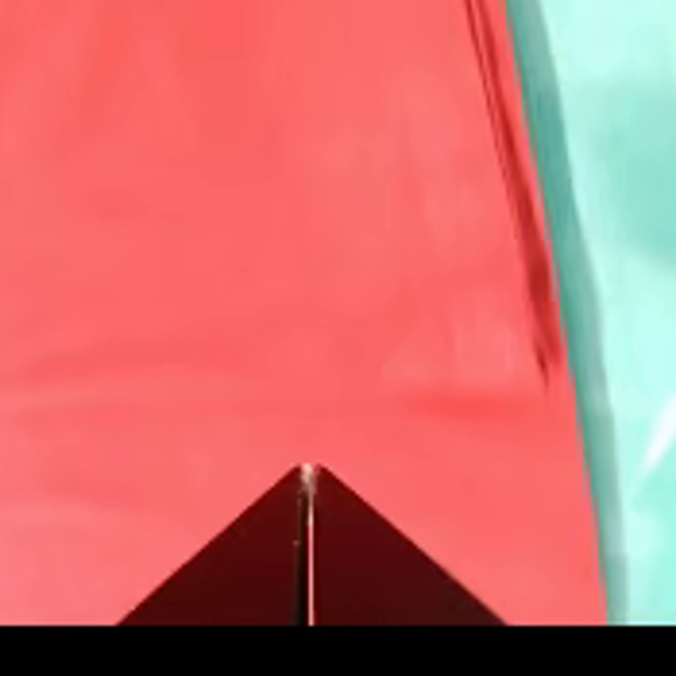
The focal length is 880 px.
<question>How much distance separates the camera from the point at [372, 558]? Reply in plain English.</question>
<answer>Depth: 12.4 centimeters.</answer>
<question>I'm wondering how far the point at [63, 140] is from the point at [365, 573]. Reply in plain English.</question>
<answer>That's roughly 20.1 centimeters.</answer>
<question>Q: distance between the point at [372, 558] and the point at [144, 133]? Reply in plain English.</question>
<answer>Somewhere around 17.8 centimeters.</answer>
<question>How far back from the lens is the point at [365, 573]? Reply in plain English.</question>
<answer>It's about 11.9 centimeters away.</answer>
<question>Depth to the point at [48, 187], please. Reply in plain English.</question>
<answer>Maybe 28.3 centimeters.</answer>
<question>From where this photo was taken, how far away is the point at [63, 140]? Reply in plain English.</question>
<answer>About 27.3 centimeters.</answer>
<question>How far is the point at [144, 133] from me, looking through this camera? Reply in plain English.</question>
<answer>Roughly 26.2 centimeters from the viewpoint.</answer>
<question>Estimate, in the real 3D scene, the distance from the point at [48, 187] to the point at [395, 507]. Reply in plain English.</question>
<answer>roughly 15.5 centimeters</answer>
